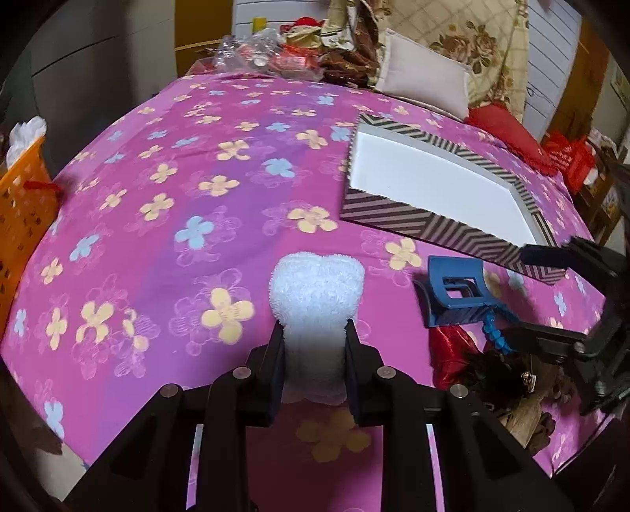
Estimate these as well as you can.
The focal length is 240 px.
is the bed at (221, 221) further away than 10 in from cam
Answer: no
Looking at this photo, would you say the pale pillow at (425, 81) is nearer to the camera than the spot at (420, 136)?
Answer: no
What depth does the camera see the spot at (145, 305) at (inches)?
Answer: 6.1 in.
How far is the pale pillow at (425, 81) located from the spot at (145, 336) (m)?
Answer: Around 1.077 m.
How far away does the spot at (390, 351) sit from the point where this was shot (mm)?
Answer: It's 160 mm away.
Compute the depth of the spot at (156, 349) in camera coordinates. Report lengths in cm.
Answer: Maybe 13.8 cm.
